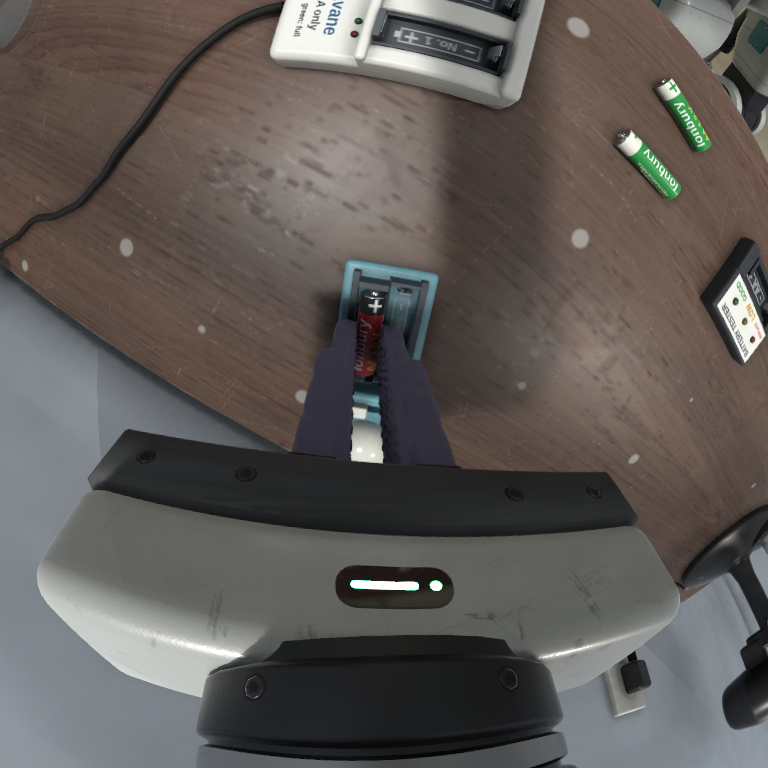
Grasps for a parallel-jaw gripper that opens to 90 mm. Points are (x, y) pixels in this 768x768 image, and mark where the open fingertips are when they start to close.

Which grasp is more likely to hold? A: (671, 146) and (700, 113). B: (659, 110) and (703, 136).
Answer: A

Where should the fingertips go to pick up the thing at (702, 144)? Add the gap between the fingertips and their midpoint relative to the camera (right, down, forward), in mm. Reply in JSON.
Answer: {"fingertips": [[655, 133], [701, 105]], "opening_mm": 53, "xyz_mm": [180, -162, 127]}

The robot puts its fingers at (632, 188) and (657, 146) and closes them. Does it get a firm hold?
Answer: Yes

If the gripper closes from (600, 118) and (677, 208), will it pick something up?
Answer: Yes

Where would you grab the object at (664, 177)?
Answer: [[629, 185], [656, 145]]

